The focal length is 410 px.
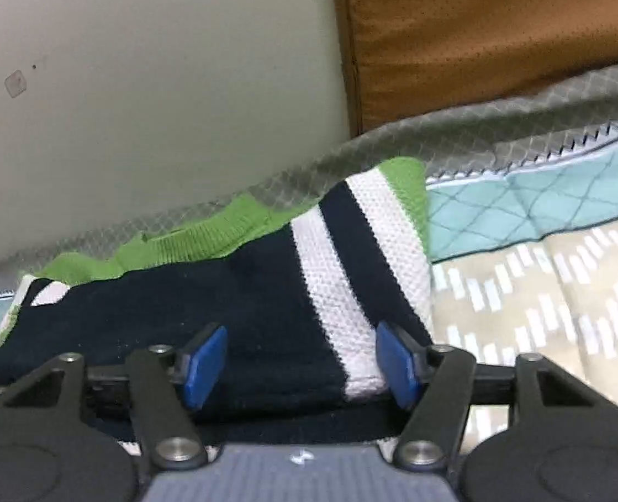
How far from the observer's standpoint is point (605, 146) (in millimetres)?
232

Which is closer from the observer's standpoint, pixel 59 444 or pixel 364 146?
pixel 59 444

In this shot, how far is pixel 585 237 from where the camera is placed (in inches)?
7.44

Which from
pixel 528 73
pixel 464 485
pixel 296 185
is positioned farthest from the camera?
pixel 296 185

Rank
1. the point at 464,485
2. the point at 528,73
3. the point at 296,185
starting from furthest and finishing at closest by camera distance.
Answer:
the point at 296,185 > the point at 528,73 > the point at 464,485

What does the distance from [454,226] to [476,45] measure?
15.2cm

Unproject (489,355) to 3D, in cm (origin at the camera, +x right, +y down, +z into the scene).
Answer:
(7.8, 4.5, 16.3)

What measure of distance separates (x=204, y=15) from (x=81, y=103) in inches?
6.90

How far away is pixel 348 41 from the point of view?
0.306 meters

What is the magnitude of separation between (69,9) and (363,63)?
0.982 ft

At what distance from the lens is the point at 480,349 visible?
16.7 centimetres

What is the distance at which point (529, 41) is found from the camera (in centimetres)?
25.9

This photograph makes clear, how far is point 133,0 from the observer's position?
30.9cm

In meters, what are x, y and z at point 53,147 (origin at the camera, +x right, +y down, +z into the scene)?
(-0.309, -0.126, 0.422)

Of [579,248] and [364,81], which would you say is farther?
[364,81]

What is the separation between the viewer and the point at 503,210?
23.5cm

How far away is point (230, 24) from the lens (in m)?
0.316

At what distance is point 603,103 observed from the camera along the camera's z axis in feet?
0.818

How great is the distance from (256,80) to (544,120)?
0.245 m

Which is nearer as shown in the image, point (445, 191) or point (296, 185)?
point (445, 191)

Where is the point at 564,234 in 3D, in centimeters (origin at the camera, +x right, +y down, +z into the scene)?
(14.0, -1.0, 19.8)

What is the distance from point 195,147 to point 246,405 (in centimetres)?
30.0

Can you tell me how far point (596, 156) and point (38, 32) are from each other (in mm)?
523
